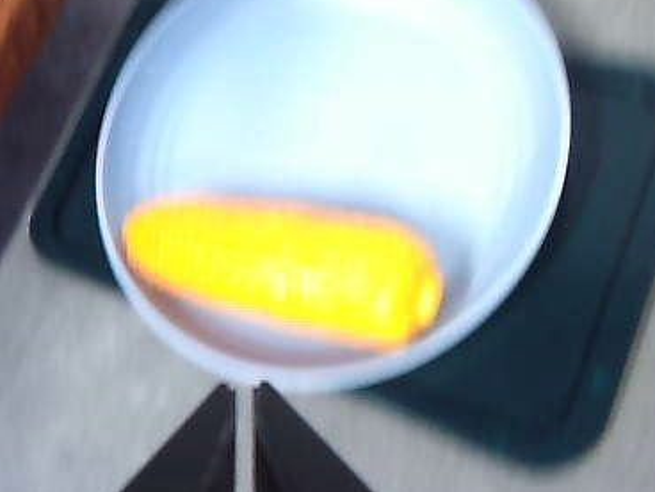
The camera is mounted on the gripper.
I need the width of the corn. [cm]
Answer: 4.9cm.
How long is the corn in reality? [cm]
Answer: 13.9cm.
which one closer to camera, the plate or the corn?
Answer: The corn.
